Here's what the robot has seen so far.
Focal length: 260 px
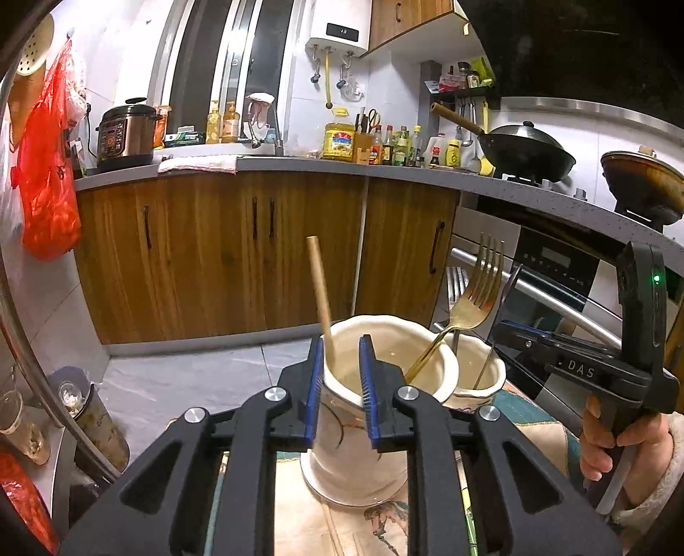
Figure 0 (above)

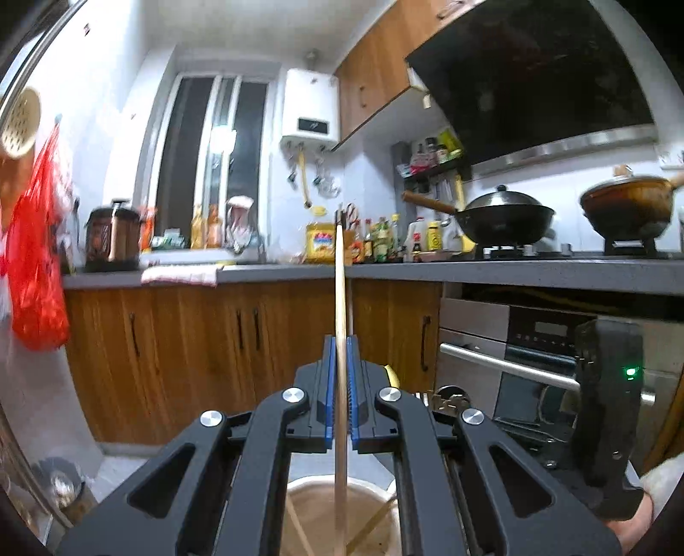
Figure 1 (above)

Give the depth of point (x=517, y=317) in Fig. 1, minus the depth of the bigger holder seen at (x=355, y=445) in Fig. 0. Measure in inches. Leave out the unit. 11.4
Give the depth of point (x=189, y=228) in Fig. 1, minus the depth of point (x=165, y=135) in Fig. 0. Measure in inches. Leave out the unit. 12.1
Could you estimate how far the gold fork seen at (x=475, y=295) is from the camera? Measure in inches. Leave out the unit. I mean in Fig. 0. 5.9
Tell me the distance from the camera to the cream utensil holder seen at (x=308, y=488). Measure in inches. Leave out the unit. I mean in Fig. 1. 4.9
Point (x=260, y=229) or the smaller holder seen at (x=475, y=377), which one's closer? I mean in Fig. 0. smaller holder seen at (x=475, y=377)
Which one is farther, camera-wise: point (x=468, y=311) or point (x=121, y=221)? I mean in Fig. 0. point (x=121, y=221)
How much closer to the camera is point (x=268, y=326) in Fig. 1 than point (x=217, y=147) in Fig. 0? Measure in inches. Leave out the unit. 9.7
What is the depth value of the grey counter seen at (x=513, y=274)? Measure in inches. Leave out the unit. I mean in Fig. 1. 15.4
